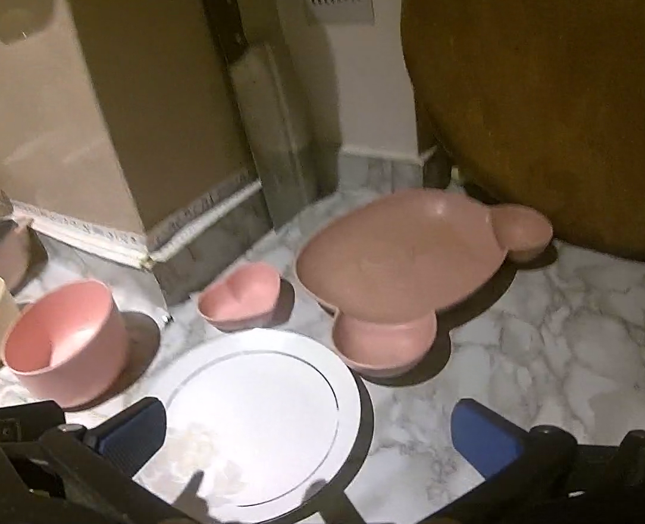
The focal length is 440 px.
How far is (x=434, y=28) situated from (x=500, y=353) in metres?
0.275

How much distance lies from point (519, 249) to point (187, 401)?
11.53 inches

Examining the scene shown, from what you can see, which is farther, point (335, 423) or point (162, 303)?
point (162, 303)

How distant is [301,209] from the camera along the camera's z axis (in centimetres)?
50.7

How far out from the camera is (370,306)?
1.174ft

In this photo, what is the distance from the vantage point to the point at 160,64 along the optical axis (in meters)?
0.331

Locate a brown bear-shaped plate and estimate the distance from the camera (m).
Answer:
[397, 263], 0.404 m

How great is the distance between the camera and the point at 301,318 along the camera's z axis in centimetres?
36.3

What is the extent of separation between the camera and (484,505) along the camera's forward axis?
0.061m

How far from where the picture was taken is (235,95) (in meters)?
0.410

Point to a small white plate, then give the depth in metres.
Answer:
(254, 411), 0.289 metres

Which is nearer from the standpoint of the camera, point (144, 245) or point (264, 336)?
point (264, 336)

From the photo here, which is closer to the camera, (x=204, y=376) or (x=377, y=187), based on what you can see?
(x=204, y=376)

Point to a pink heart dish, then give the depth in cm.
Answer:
(241,298), 39.0 cm

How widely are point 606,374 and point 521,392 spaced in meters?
0.071

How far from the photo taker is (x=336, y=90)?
46.2 centimetres

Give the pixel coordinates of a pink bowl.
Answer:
(63,346)

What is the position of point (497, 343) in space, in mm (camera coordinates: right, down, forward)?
(131, 59, 311)

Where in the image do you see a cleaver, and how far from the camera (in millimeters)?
[254, 90], 408 millimeters

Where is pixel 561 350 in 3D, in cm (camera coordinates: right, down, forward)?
(18.0, 6.3, 29.3)

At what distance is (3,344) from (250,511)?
25.1 cm

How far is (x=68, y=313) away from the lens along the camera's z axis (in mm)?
362
